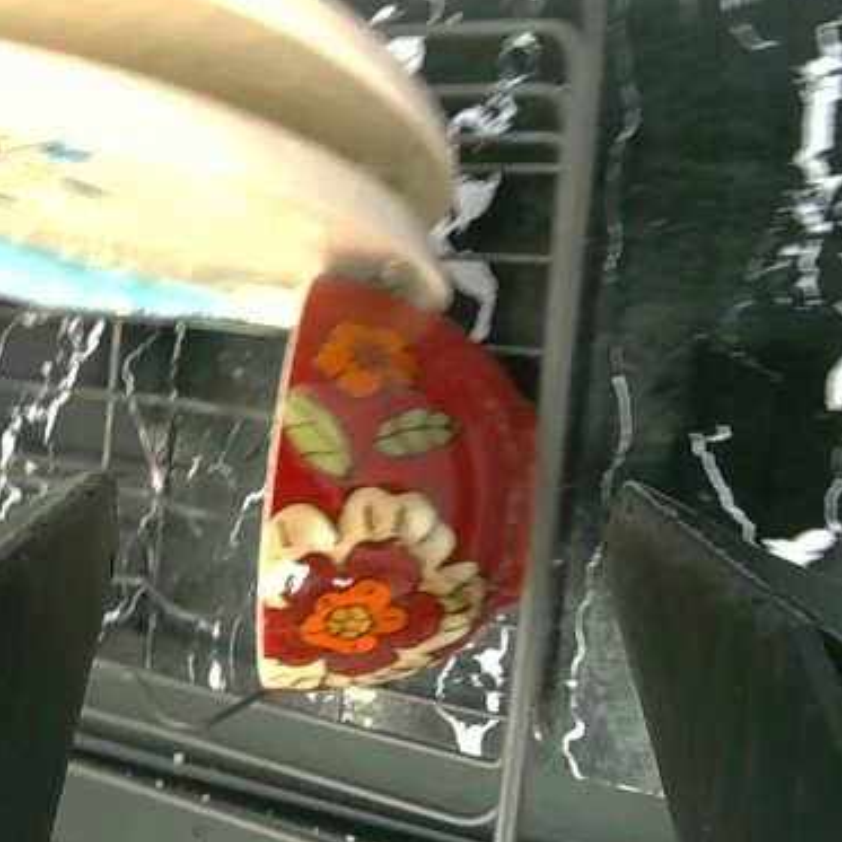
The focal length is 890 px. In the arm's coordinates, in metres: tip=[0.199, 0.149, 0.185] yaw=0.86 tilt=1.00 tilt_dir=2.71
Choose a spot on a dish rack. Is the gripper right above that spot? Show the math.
Dish rack: at (165, 402)
Where the gripper would land: (462, 490)
Offset right in the picture ≈ -0.161 m
Offset up in the picture ≈ 0.030 m
Picture right, in the arm's axes = (cos(yaw), sin(yaw)) = (cos(0.86), sin(0.86)) = (0.652, 0.758)
Picture up, in the arm's axes = (-sin(yaw), cos(yaw)) = (-0.758, 0.652)
Move = offset right * picture right + offset up * picture up = -0.161 * (0.652, 0.758) + 0.030 * (-0.758, 0.652) = (-0.128, -0.102) m
New position = tip + move = (0.199, 0.149) + (-0.128, -0.102) = (0.071, 0.047) m
Length of the move = sqrt((-0.128)^2 + (-0.102)^2) = 0.164 m
Lined up (within 0.02 m)? 0.164 >= 0.02, so no
